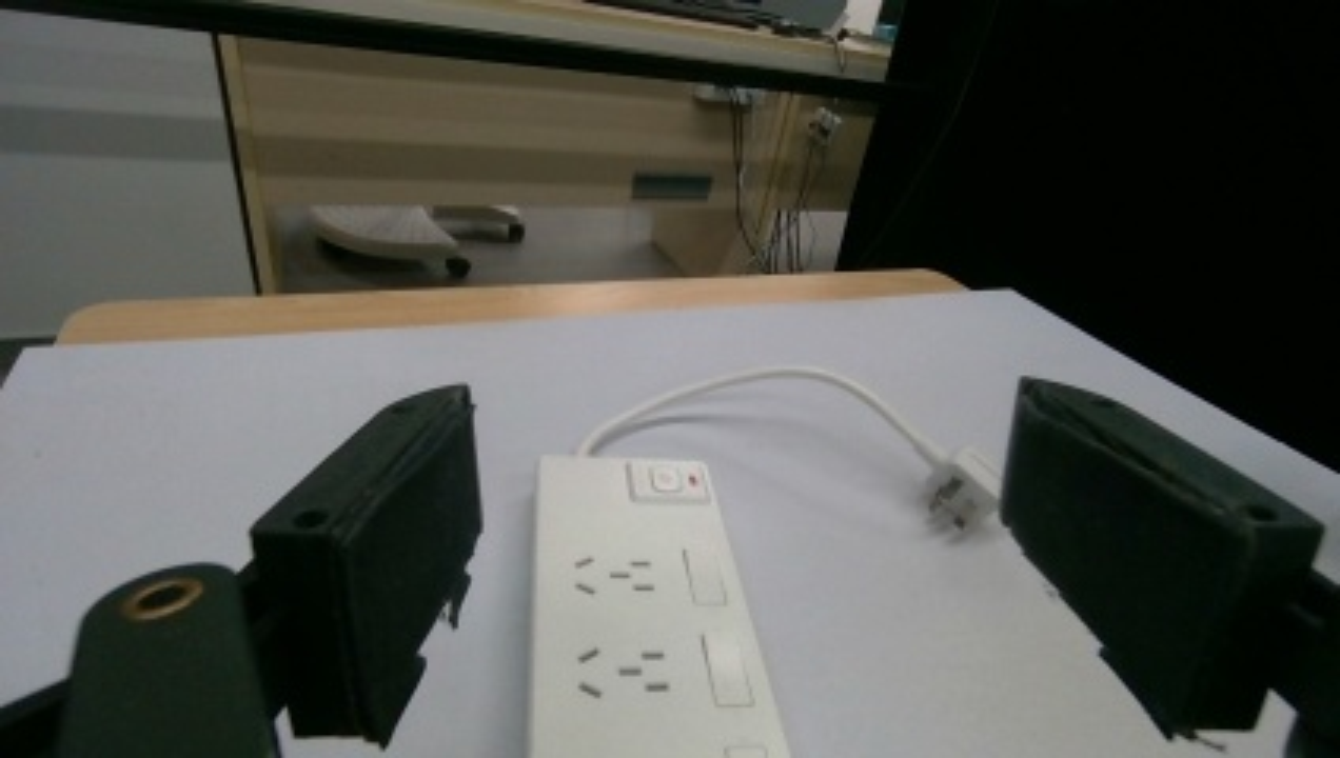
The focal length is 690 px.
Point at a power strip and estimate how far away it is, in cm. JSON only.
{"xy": [649, 671], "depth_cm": 24.3}
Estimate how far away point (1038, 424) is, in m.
0.091
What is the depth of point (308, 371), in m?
0.400
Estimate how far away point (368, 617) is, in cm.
6.8
